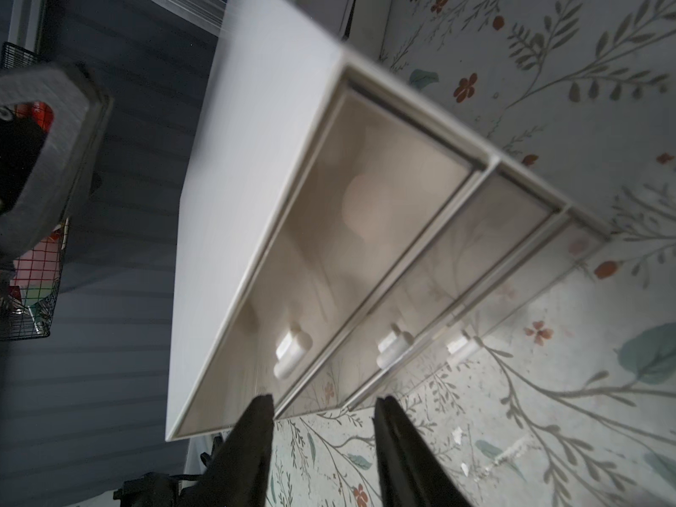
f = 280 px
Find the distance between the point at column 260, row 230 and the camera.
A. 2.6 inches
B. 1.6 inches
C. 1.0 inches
A

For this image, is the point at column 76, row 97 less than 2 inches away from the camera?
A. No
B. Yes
A

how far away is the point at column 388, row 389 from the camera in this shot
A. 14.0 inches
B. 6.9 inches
B

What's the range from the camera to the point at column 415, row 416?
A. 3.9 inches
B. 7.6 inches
B

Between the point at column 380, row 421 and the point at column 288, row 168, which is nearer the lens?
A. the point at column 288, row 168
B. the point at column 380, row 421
A

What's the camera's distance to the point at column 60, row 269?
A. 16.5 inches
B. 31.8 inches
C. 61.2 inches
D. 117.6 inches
A

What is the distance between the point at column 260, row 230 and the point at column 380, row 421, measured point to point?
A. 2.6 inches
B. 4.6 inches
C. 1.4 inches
A

